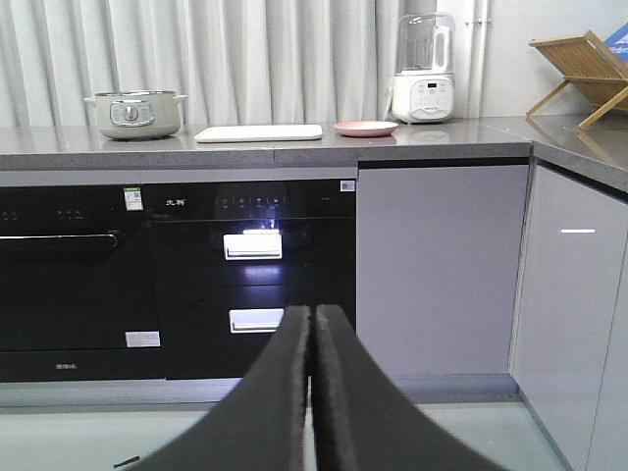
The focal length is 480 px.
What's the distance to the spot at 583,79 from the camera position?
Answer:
Approximately 64.5 inches.
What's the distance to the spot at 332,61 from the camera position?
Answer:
Approximately 70.9 inches.
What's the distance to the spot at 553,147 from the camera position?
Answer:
Approximately 46.4 inches.
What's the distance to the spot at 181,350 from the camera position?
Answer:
Approximately 58.4 inches.
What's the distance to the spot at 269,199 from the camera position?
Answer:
Approximately 52.6 inches.
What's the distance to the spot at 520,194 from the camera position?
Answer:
Approximately 52.5 inches.
